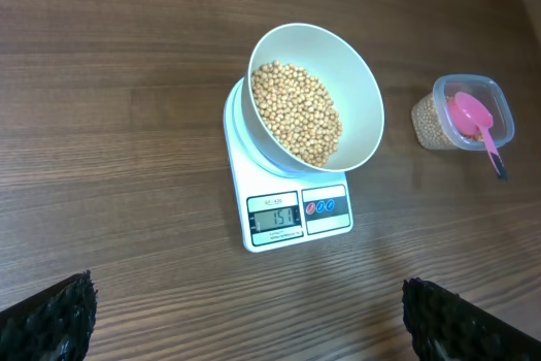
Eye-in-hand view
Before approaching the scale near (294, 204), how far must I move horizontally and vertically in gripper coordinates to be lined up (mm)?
right: 43; down: 133
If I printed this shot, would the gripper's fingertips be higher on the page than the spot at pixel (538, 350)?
yes
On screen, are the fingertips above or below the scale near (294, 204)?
below
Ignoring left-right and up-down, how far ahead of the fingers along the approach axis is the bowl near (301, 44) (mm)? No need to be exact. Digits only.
339
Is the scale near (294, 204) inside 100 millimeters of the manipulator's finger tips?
no
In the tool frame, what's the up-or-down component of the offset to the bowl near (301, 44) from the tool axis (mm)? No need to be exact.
up: 39
